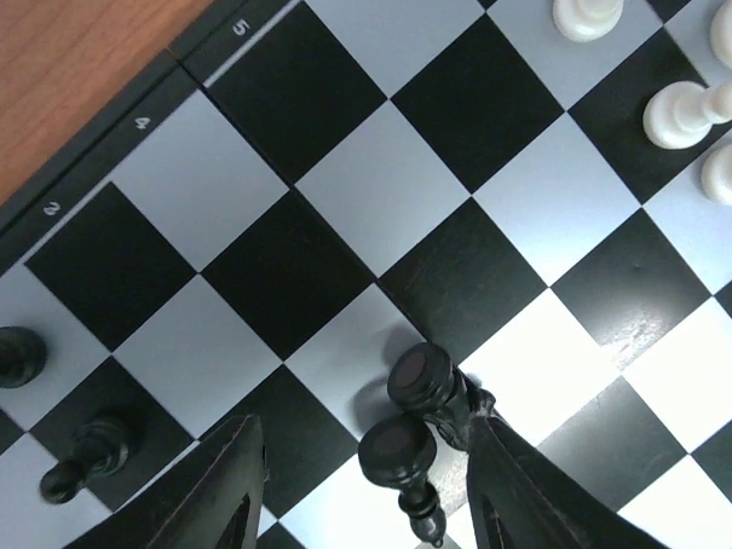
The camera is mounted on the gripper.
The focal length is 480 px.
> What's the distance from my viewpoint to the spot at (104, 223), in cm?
11.8 centimetres
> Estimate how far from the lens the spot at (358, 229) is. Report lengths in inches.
4.7 inches
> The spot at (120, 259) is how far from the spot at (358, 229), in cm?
6.1 centimetres
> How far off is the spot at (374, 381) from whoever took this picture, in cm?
12.5 centimetres
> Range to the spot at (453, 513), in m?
0.130 metres
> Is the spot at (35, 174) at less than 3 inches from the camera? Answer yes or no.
no
